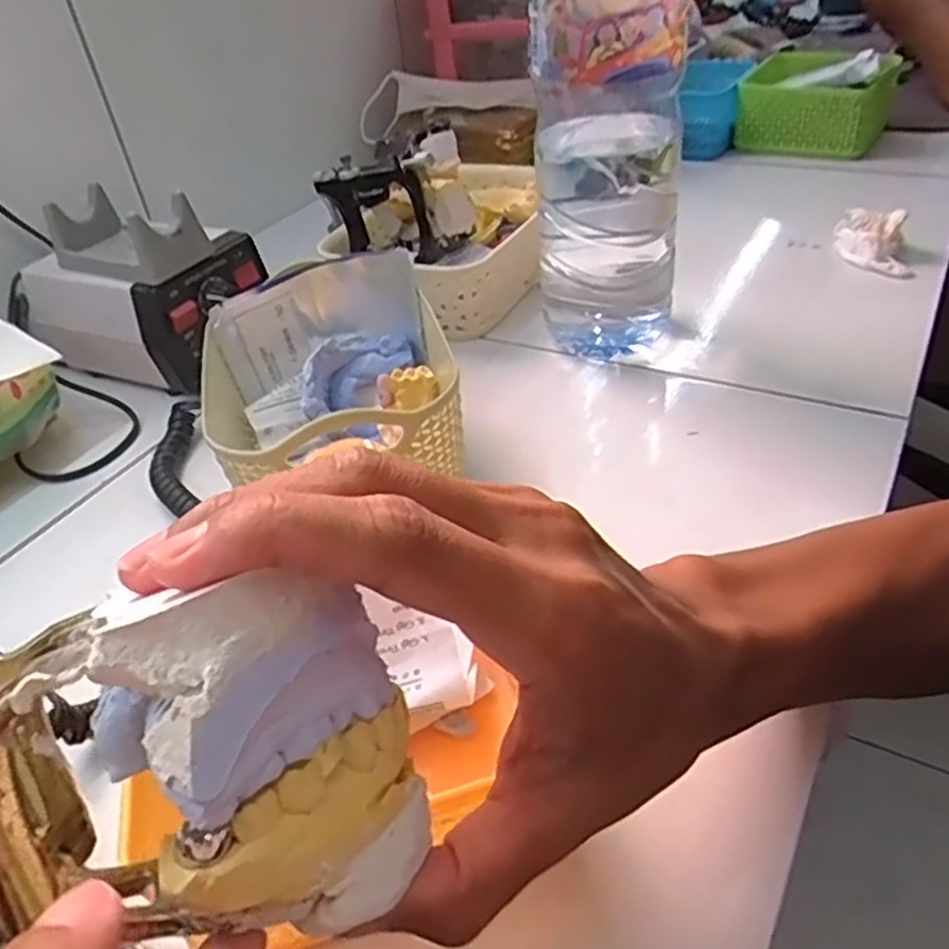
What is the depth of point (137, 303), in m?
0.477
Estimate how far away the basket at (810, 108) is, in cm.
77.5
